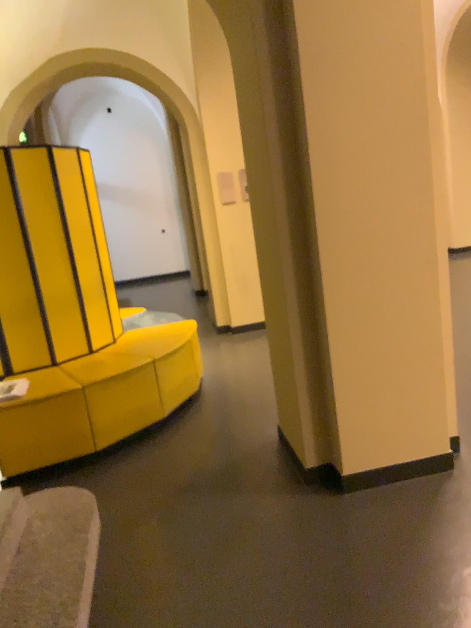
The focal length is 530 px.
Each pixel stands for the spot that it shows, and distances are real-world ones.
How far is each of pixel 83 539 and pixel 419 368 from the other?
164 centimetres

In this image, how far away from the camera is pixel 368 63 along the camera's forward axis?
2.15 m

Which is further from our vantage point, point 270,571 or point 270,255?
point 270,255

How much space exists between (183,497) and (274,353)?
0.88m

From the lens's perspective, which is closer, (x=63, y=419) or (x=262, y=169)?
(x=262, y=169)

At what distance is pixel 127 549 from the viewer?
7.47ft

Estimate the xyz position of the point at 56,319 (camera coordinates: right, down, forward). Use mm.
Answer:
(-1201, 80, 3562)

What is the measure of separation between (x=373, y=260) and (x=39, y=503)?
1895 millimetres

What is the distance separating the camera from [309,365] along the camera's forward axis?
250 cm

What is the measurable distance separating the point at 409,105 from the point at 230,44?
0.85 metres

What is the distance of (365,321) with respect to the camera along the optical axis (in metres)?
2.36

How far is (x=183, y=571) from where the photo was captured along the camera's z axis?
210 centimetres

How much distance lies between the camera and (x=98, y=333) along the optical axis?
385 cm

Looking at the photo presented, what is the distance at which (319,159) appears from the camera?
2195mm

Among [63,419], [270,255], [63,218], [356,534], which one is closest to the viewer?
[356,534]

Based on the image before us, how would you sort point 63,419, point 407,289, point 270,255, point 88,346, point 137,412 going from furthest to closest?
1. point 88,346
2. point 137,412
3. point 63,419
4. point 270,255
5. point 407,289

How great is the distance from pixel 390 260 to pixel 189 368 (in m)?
1.88

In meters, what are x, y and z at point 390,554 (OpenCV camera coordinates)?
(0.60, 0.95, 2.04)

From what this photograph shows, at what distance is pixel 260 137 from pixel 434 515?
1.81 meters

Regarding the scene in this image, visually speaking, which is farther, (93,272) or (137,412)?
(93,272)

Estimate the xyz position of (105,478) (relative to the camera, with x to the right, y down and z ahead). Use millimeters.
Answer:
(-707, 939, 2895)

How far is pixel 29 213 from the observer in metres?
3.39

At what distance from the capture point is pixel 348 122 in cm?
218
